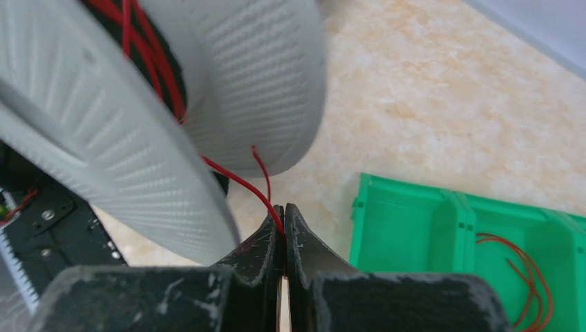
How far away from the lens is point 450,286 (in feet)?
0.106

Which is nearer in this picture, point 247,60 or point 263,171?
point 247,60

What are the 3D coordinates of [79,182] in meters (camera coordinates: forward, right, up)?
(0.149, -0.108, -0.007)

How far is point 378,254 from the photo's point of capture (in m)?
0.399

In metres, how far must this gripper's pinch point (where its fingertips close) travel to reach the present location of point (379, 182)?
0.268

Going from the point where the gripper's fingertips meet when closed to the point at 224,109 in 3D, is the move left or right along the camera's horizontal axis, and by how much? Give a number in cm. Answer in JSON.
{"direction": "left", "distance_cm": 3.0}

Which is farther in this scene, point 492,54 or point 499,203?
point 492,54

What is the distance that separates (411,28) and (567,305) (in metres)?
0.450

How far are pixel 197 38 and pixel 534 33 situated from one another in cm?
61.9

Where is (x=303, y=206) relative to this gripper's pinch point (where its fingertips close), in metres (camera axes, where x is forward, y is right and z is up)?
(0.279, 0.018, -0.034)

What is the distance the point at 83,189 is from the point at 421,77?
48.7cm

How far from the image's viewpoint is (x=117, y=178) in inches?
4.47

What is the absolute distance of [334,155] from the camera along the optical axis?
0.451m

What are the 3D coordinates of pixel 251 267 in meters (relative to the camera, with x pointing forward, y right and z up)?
(0.075, -0.010, -0.025)

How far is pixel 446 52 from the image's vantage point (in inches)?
19.67

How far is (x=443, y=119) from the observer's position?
1.509 ft

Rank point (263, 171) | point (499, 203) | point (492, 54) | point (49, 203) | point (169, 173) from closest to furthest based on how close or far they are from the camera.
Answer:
point (169, 173)
point (263, 171)
point (499, 203)
point (49, 203)
point (492, 54)

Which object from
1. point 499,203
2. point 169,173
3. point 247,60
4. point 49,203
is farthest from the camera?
point 49,203

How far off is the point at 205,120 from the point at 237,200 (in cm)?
29.1

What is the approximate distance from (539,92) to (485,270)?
11.77 inches

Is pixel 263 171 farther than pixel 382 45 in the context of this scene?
No

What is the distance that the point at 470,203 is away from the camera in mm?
374

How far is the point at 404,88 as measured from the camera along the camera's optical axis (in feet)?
1.580

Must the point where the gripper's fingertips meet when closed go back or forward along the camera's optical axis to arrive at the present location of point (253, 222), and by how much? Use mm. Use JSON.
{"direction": "forward", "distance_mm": 276}

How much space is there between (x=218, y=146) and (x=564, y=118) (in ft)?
1.764

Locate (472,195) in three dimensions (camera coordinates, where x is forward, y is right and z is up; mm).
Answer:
(385, 232, -35)

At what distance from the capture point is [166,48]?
117 mm
